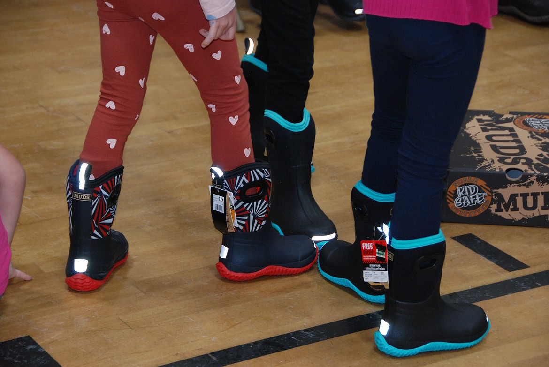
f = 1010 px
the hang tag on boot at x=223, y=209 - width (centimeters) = 5
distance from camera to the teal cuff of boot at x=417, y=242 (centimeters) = 177
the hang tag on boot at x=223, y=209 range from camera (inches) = 79
